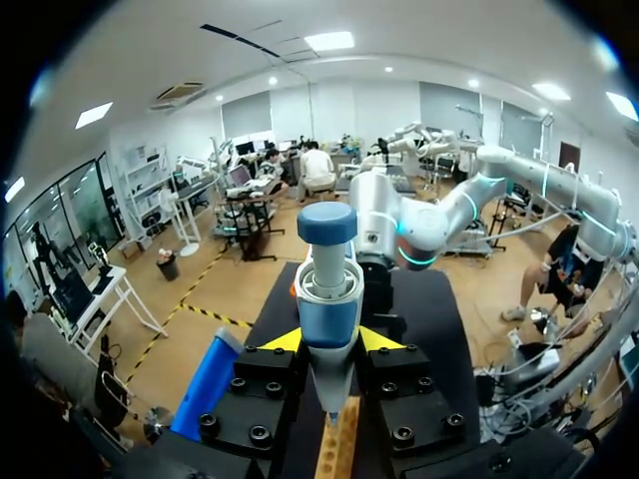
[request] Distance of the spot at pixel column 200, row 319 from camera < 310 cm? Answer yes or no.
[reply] yes
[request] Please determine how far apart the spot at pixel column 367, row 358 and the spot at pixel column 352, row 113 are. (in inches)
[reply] about 206.9 in
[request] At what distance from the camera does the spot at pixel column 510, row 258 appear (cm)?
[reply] about 193.8 cm
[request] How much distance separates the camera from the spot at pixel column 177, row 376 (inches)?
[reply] about 42.3 in
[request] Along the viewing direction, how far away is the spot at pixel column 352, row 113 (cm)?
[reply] about 419.2 cm
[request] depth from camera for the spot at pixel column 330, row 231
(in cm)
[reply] about 6.6 cm
